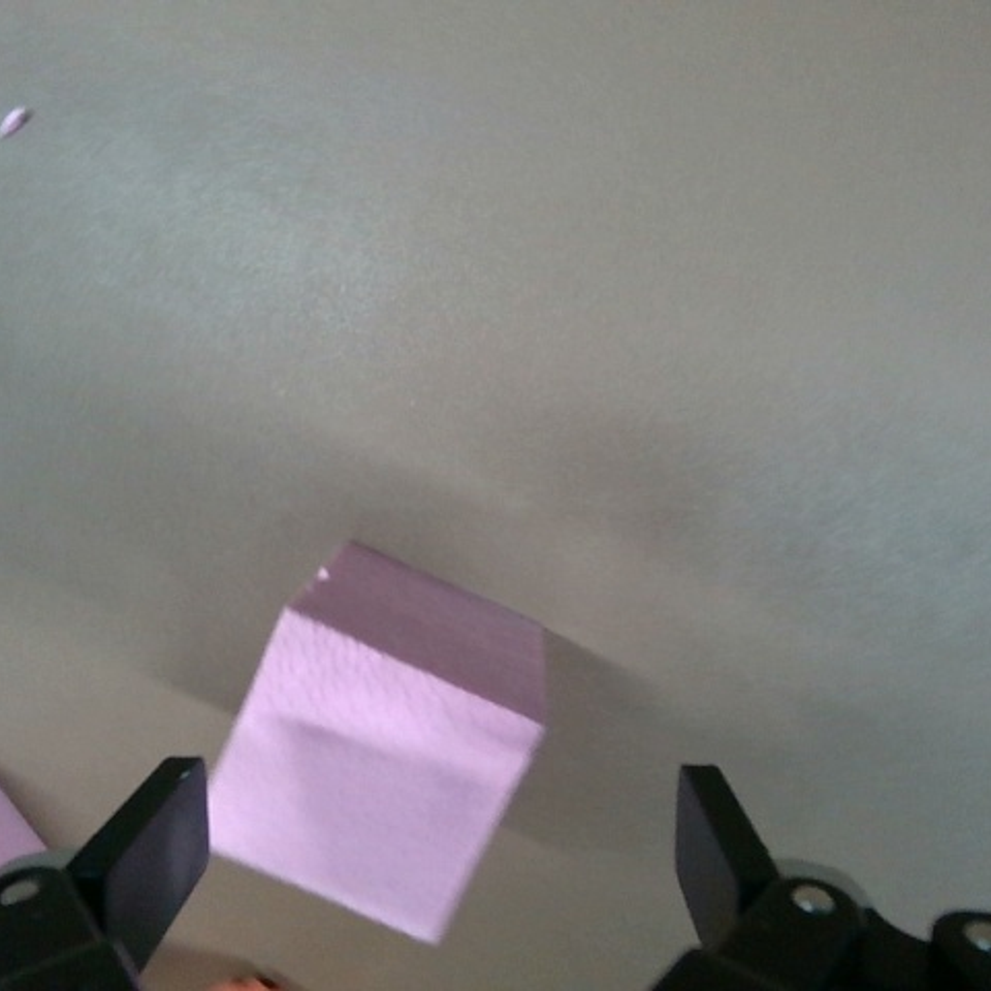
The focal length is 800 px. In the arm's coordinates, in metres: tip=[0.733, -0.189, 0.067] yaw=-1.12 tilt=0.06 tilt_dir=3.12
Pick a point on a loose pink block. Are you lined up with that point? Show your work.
Loose pink block: pixel (382, 769)
Where the gripper would land: (447, 785)
Gap right in the image ≈ -0.013 m
Gap up in the image ≈ 0.004 m
Image right, in the arm's axes = (cos(yaw), sin(yaw)) = (cos(-1.12), sin(-1.12)) = (0.436, -0.900)
Image up, in the arm's axes = (-sin(yaw), cos(yaw)) = (0.900, 0.436)
Move = gap right · image right + gap up · image up = -0.013 · (0.436, -0.900) + 0.004 · (0.900, 0.436) = (-0.002, 0.013) m
Goal = tip + move = (0.733, -0.189) + (-0.002, 0.013) = (0.731, -0.176) m
Distance to move = √((-0.002)² + 0.013²) = 0.013 m
Lined up (within 0.02 m)? 0.013 < 0.02, so yes
